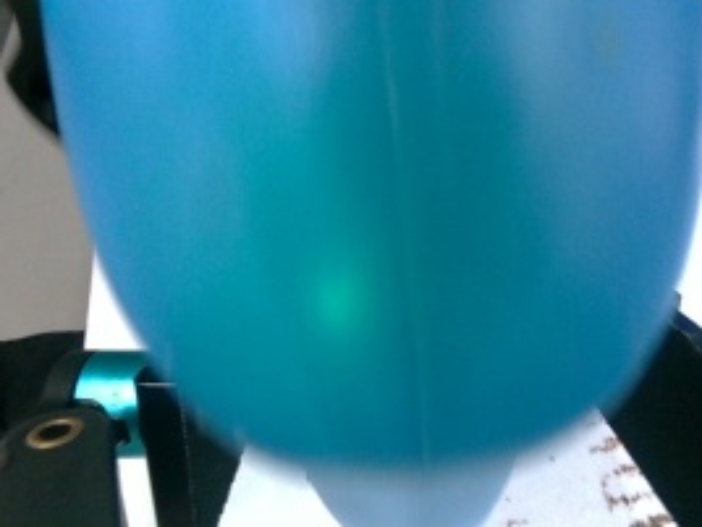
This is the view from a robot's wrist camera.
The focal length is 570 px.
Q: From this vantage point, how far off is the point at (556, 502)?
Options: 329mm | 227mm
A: 227mm
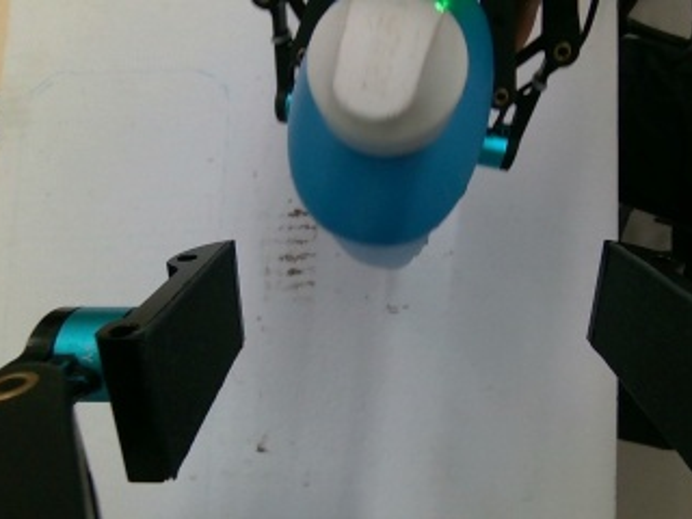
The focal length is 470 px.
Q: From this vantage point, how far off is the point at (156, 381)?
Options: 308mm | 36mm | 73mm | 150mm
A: 73mm
